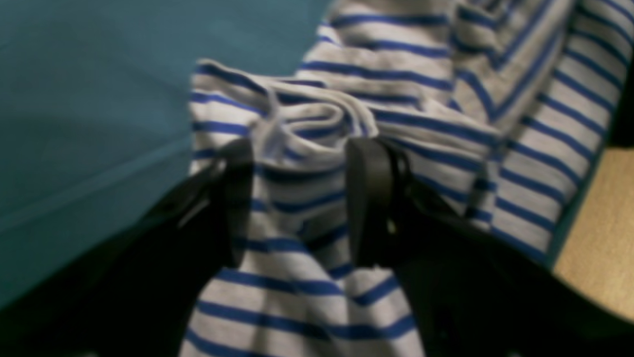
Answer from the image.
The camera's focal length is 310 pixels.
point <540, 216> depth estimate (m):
0.17
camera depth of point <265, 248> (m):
0.15
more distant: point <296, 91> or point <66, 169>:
point <66, 169>
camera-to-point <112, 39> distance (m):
0.21
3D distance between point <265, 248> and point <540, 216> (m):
0.15
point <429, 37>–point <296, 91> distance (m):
0.09
